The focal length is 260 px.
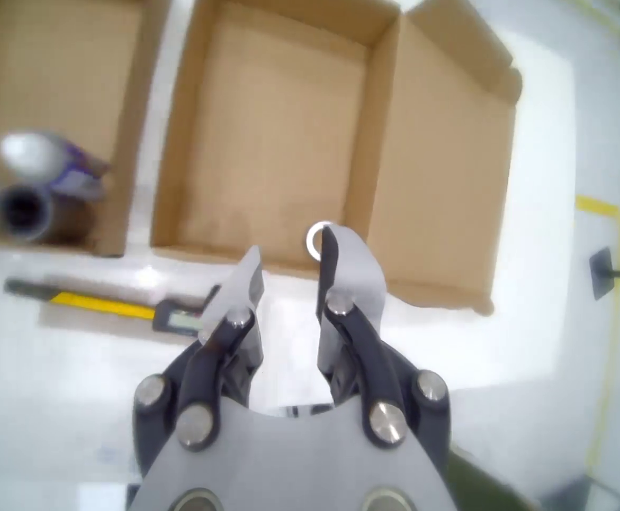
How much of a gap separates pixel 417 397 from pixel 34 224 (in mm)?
298

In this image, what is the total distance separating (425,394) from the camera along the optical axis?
6.9 cm

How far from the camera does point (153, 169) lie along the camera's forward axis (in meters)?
0.277

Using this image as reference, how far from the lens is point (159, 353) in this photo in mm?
288

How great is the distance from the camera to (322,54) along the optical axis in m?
0.317

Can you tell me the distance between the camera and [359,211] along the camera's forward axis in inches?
11.91

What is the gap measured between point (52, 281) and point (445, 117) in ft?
1.658

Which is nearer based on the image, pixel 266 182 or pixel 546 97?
pixel 266 182

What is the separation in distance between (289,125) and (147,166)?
0.173 m

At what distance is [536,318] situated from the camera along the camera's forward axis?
0.445 meters

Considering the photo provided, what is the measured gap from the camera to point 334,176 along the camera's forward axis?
33.2 centimetres

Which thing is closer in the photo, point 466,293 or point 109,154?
point 109,154

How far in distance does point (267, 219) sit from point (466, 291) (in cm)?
30.2

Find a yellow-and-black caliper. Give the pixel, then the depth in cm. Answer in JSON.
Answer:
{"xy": [109, 304], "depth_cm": 26.1}

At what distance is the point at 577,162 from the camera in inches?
18.38

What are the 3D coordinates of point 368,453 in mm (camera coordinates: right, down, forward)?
(13, 43, 55)

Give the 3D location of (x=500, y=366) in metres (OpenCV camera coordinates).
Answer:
(0.321, 0.188, 0.428)

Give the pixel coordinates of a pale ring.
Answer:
(310,240)
